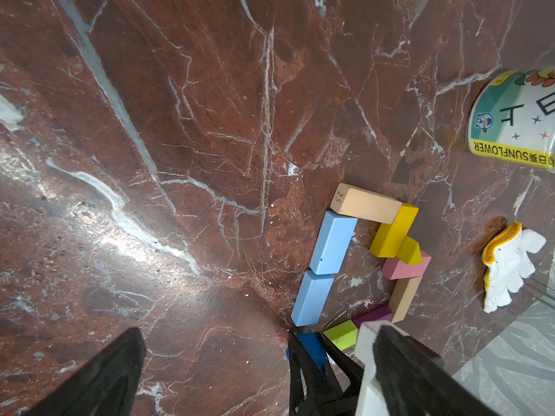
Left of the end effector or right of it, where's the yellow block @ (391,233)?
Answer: right
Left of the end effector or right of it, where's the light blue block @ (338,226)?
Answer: right
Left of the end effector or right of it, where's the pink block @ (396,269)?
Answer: right
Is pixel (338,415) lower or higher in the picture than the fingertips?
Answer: lower
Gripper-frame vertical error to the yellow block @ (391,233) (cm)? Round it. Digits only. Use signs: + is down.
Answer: 5
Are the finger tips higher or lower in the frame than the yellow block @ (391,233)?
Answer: lower
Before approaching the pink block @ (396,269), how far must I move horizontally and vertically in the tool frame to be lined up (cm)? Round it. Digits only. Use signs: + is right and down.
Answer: 16, 10
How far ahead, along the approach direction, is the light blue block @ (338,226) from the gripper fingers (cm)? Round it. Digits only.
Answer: 13
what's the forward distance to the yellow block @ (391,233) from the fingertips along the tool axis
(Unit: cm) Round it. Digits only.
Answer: 15
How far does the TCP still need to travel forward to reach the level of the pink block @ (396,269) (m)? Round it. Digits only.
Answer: 0.16
